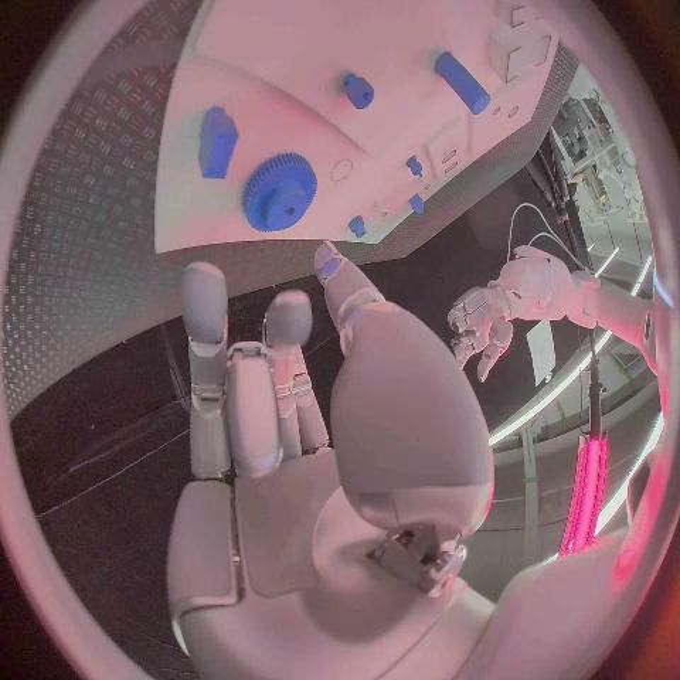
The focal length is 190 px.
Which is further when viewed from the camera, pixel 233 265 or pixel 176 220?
pixel 233 265

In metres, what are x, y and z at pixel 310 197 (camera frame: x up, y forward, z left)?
(0.094, 0.142, 0.019)

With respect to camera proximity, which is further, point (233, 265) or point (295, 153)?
point (233, 265)

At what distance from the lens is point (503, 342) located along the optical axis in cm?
25.3

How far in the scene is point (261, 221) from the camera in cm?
13.5

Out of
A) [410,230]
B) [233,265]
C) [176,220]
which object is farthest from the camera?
[410,230]

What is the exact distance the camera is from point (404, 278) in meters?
0.949

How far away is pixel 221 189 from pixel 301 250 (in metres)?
0.155

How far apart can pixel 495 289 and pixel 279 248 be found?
14.84 inches

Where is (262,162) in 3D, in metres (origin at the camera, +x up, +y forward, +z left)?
(0.097, 0.104, 0.048)

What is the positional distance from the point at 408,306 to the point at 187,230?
99.0 centimetres

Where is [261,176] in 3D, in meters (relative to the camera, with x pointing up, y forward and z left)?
(0.088, 0.105, 0.048)

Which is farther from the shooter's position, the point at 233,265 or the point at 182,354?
the point at 182,354

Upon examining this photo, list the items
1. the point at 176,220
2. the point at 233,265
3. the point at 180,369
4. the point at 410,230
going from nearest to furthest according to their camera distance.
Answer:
the point at 176,220 < the point at 233,265 < the point at 410,230 < the point at 180,369

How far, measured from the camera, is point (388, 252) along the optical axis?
0.544 metres

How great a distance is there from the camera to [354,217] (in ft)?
0.799

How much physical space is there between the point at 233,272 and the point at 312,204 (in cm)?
10.9

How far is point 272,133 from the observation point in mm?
89

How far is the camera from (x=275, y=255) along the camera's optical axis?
22.5 centimetres

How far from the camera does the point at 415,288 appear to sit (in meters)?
0.919

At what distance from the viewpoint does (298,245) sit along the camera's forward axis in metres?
0.238

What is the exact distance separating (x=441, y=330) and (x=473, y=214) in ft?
1.643

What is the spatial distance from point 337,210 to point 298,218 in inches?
3.24
